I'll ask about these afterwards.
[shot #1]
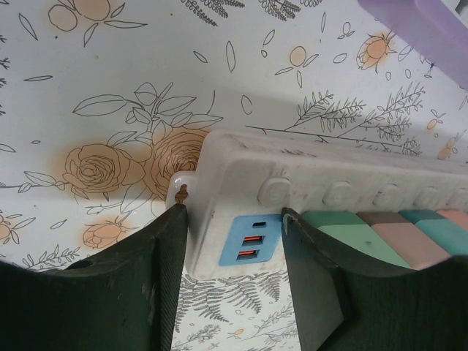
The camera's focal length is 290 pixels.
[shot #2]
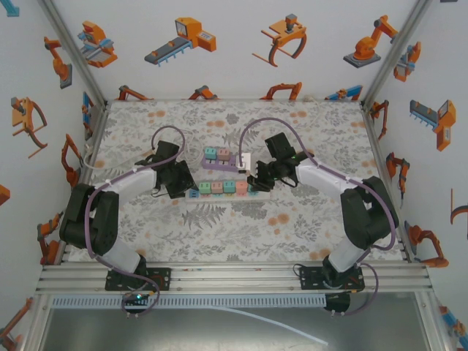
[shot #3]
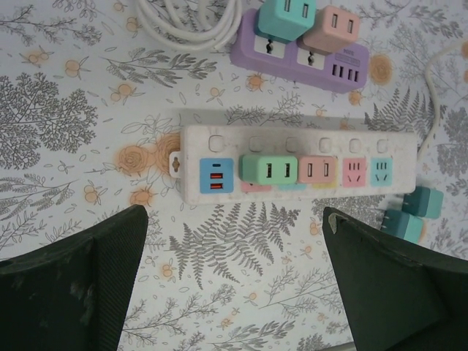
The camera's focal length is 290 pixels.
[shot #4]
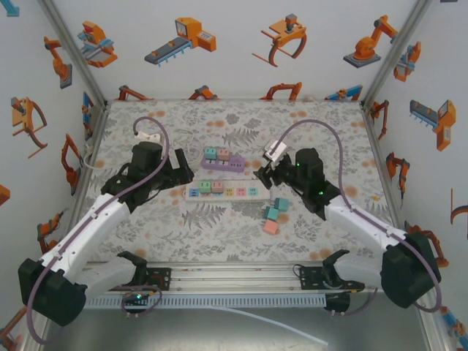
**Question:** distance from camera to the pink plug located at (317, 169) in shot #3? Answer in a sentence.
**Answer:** I'd say 0.264 meters.

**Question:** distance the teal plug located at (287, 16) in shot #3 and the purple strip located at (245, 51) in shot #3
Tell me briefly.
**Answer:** Estimated: 0.052 meters.

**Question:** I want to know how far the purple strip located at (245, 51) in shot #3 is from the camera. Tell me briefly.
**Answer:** Looks like 0.280 meters.

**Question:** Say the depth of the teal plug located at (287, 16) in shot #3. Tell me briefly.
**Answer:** Looks like 0.243 meters.

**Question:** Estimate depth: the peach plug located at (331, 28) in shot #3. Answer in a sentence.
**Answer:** The depth is 0.258 meters.

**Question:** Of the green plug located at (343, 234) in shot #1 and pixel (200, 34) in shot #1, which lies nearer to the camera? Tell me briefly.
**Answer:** Pixel (200, 34) in shot #1.

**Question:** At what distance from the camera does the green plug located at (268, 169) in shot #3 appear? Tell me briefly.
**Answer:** Approximately 0.249 meters.

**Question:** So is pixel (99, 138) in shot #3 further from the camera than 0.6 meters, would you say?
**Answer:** no

